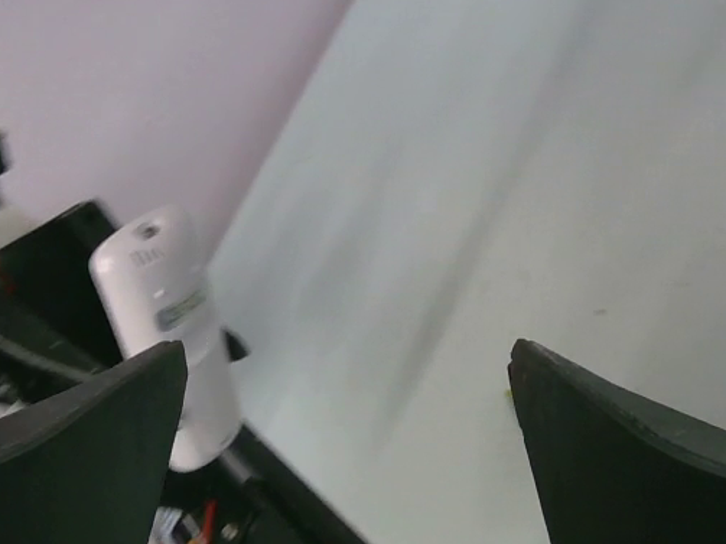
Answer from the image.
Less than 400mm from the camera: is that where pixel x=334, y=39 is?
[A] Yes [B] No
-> B
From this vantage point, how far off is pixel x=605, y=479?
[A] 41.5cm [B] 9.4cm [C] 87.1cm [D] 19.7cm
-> B
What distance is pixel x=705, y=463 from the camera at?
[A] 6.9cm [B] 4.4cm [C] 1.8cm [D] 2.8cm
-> A
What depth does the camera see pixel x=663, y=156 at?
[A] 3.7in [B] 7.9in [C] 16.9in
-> C
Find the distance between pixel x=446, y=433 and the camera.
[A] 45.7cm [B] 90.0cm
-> A
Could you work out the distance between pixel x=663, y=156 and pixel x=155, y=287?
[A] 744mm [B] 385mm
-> B
